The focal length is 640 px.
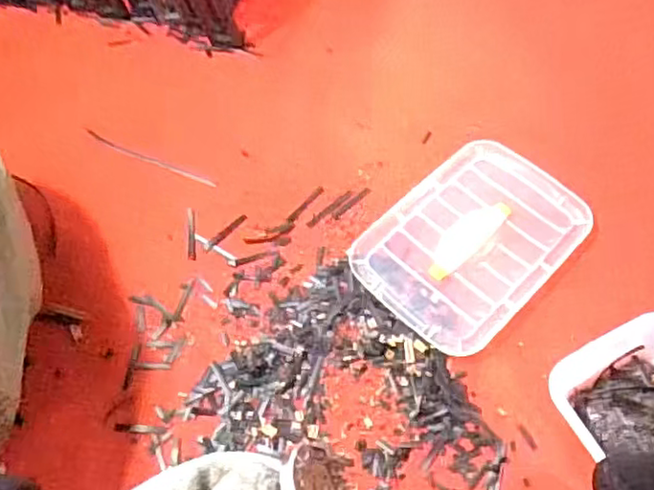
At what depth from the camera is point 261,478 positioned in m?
0.211

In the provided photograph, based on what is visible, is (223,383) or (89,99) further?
(89,99)

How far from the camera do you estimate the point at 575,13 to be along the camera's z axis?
133.0 cm

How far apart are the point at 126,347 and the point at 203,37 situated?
0.619 metres

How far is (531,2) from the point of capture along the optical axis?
1370 mm

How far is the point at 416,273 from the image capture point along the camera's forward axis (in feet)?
3.092

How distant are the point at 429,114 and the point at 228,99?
1.184 feet

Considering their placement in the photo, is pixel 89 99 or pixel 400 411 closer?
pixel 400 411

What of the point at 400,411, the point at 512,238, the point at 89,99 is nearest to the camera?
the point at 400,411

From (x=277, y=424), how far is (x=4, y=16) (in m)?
0.974

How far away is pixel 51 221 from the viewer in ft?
3.306

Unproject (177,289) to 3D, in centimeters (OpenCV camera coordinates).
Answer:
(-21.6, 6.5, 94.8)

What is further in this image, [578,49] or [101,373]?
[578,49]

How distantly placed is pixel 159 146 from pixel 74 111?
0.595ft

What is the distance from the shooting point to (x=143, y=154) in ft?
3.598

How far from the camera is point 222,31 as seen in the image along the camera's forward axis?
1.225 m

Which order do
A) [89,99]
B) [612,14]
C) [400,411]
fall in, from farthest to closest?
1. [612,14]
2. [89,99]
3. [400,411]

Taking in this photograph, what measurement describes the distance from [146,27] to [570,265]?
894mm

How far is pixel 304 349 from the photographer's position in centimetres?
89.1

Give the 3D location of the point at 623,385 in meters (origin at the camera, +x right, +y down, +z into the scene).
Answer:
(0.400, 0.189, 0.841)

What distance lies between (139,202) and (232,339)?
29.1cm

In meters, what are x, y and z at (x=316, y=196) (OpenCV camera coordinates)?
(-0.016, -0.078, 1.038)

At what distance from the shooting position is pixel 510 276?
0.932m
